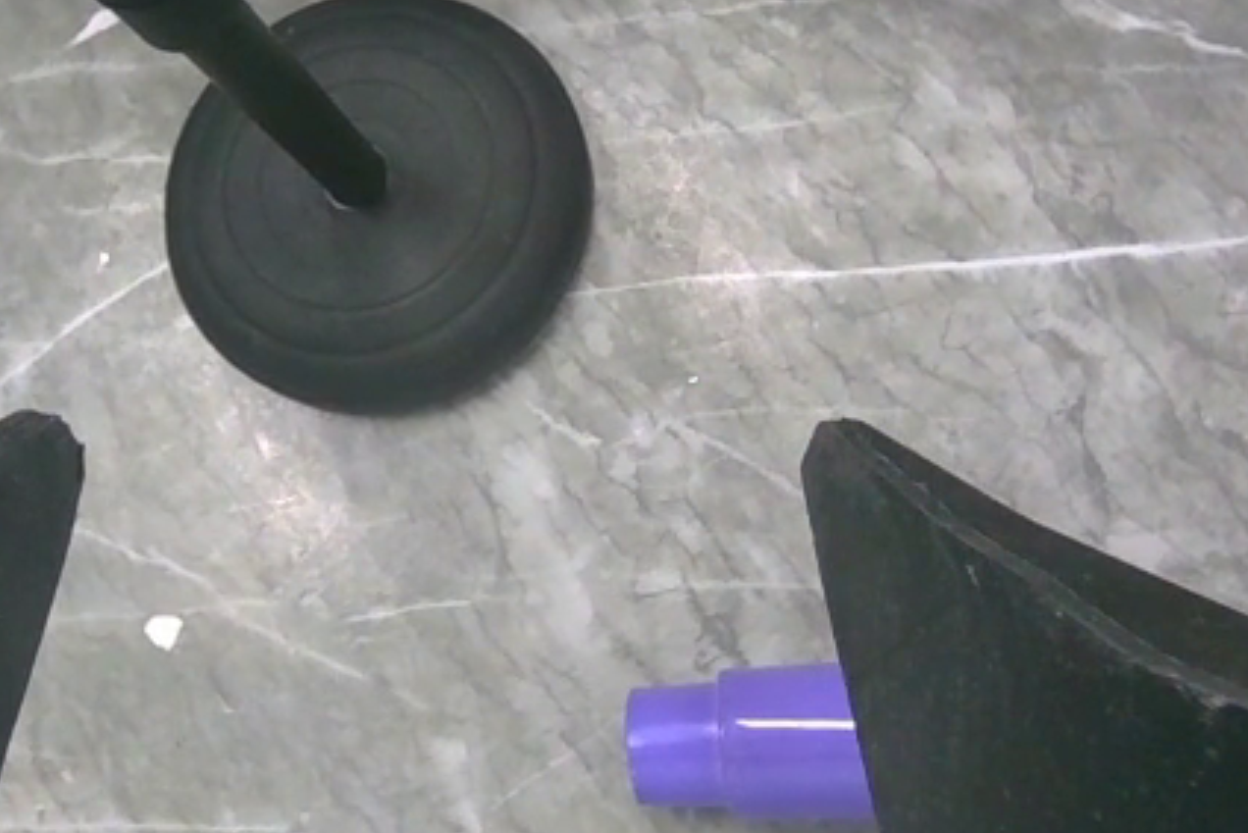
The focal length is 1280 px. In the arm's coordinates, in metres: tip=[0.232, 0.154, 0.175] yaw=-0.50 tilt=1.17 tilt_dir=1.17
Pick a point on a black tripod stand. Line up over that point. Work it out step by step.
Black tripod stand: pixel (381, 175)
Where the gripper would land: (610, 561)
Gap right in the image ≈ -0.053 m
Gap up in the image ≈ 0.094 m
Image right, in the arm's axes = (cos(yaw), sin(yaw)) = (cos(-0.50), sin(-0.50)) = (0.878, -0.479)
Image up, in the arm's axes = (-sin(yaw), cos(yaw)) = (0.479, 0.878)
Move = gap right × image right + gap up × image up = -0.053 × (0.878, -0.479) + 0.094 × (0.479, 0.878) = (-0.002, 0.108) m
Target = tip + move = (0.232, 0.154) + (-0.002, 0.108) = (0.230, 0.262) m
Distance to move = √((-0.002)² + 0.108²) = 0.108 m
Lined up before the move (within 0.02 m)? 0.108 ≥ 0.02, so no
